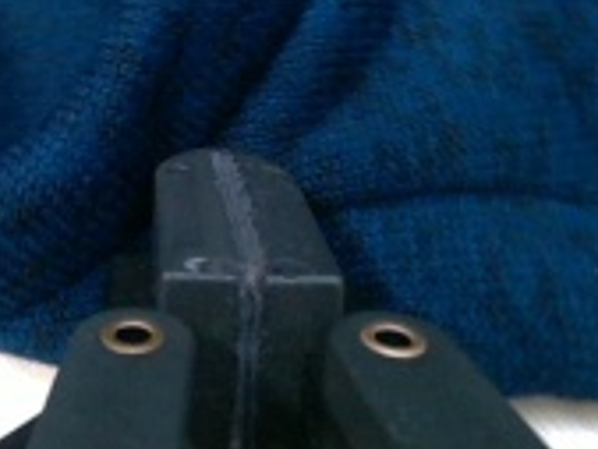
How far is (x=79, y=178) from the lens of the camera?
90 mm

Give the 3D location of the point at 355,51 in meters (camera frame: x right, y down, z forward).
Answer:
(0.008, -0.025, 0.111)

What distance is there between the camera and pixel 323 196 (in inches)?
4.00

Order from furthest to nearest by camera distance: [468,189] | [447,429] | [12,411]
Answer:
[468,189] > [12,411] > [447,429]

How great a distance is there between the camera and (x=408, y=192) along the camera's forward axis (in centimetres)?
10.4

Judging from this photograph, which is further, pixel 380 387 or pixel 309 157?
pixel 309 157

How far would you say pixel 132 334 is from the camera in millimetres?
72

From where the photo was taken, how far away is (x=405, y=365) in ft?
0.233

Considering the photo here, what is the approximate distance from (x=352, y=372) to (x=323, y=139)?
0.042 m

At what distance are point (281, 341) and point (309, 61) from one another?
0.044 meters

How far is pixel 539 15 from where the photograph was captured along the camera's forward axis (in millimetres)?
121

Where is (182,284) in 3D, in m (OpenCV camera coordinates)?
(-0.012, 0.006, 0.076)

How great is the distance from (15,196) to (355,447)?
47 millimetres

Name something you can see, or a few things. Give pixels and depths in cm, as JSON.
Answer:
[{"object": "garment", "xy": [486, 65], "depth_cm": 11.3}]

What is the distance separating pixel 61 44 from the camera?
108 mm

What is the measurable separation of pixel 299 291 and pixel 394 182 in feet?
0.102

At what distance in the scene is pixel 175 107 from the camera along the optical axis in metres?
0.102

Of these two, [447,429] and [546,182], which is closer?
[447,429]
